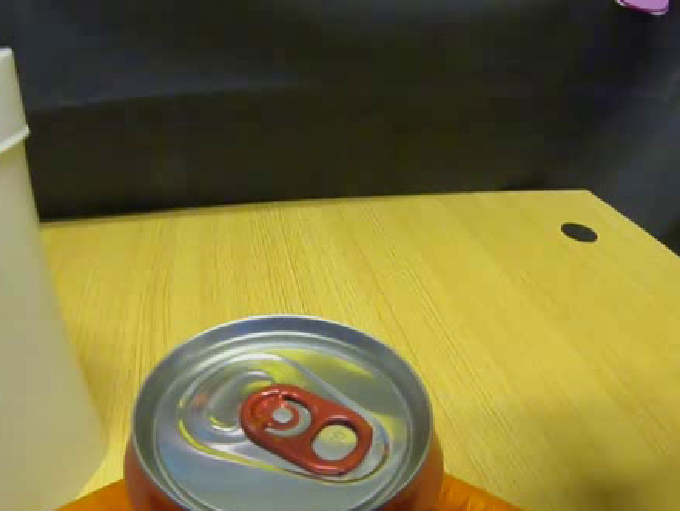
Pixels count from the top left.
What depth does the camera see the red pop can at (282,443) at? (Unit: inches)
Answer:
3.2 inches.
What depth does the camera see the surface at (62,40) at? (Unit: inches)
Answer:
15.4 inches.
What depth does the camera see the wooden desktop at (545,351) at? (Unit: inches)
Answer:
16.0 inches.
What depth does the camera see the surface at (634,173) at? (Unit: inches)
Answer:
26.9 inches.
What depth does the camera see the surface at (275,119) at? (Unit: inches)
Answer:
20.5 inches.
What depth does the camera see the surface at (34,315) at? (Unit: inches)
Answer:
8.1 inches.
